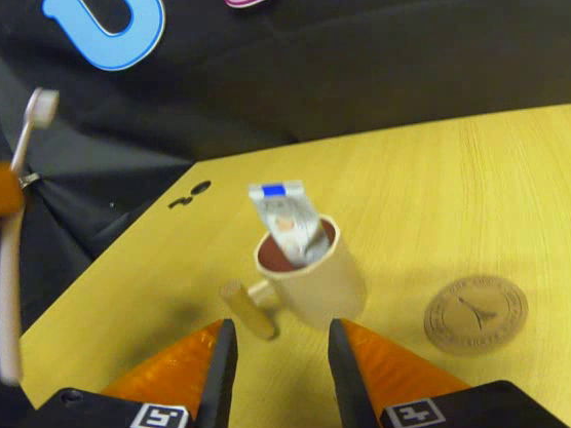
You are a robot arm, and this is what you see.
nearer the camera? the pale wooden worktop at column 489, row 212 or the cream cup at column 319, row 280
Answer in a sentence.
Measured from the camera, the closer of the pale wooden worktop at column 489, row 212 and the cream cup at column 319, row 280 is the cream cup.
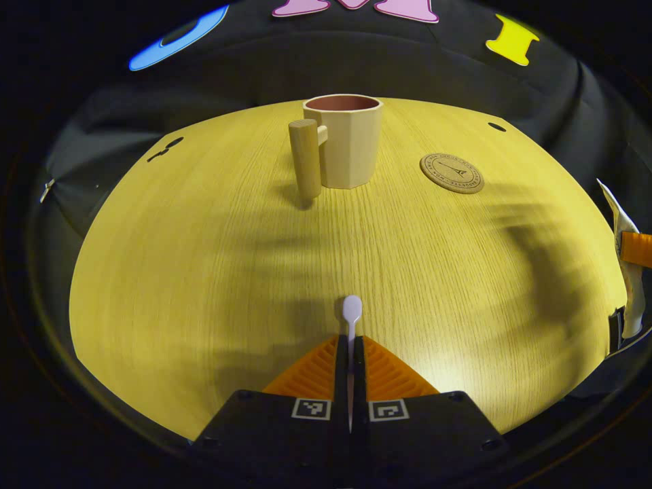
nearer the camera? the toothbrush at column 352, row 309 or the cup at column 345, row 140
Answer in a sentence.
Measured from the camera, the closer of the toothbrush at column 352, row 309 and the cup at column 345, row 140 is the toothbrush.
